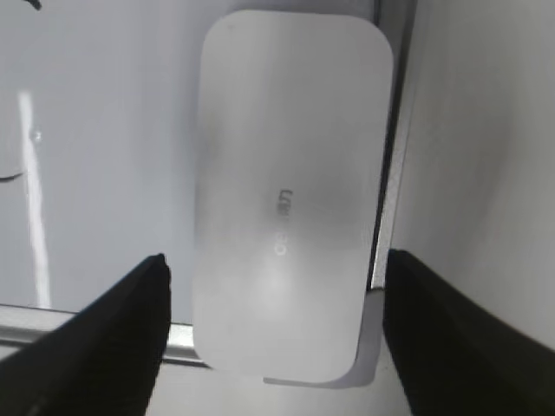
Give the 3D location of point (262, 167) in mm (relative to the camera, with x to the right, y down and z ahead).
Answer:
(-6, -8, 147)

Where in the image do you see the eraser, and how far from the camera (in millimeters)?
(290, 191), 148 millimeters

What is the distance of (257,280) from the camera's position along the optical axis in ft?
0.506

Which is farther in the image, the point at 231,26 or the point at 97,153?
the point at 97,153

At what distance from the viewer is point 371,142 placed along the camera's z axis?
0.144 m

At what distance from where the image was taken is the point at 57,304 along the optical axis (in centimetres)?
19.4

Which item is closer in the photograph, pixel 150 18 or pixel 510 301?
pixel 150 18

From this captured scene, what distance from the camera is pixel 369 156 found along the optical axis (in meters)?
0.145

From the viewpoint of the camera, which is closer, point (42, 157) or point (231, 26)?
point (231, 26)

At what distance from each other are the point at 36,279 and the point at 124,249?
0.043 m

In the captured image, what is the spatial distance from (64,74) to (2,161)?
47 mm

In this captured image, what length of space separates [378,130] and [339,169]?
0.060 feet

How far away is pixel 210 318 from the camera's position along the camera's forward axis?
15.8 centimetres

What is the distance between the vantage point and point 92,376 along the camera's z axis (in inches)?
2.82

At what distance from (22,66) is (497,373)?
7.39 inches

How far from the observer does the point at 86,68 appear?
0.169 metres

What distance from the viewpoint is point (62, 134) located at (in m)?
0.176

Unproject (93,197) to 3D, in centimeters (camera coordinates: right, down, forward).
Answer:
(-7.9, 0.2, 18.1)
